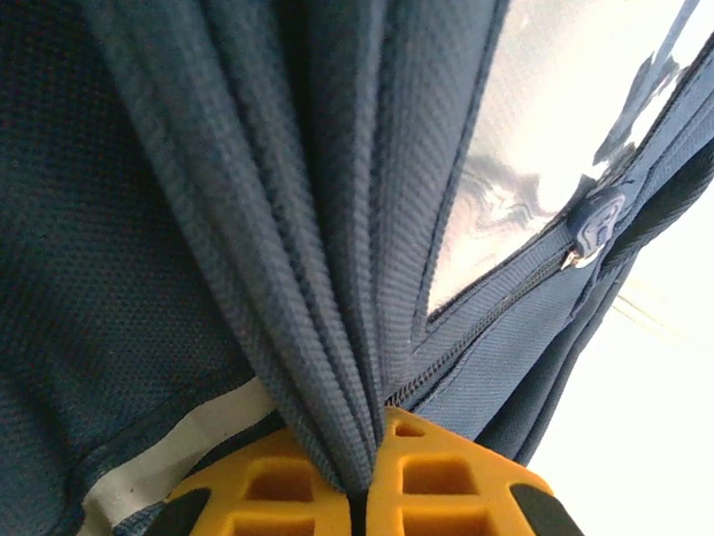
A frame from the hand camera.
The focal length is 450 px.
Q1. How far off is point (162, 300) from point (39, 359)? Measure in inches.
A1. My estimate is 0.7 in.

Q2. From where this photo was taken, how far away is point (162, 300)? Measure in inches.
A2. Close to 2.5 in.

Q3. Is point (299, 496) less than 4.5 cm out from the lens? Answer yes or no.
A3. No.

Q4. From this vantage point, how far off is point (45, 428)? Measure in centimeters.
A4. Roughly 6.3 cm.

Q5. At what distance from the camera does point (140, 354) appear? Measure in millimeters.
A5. It's 67 mm away.

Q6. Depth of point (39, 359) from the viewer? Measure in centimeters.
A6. 6.0 cm, roughly.

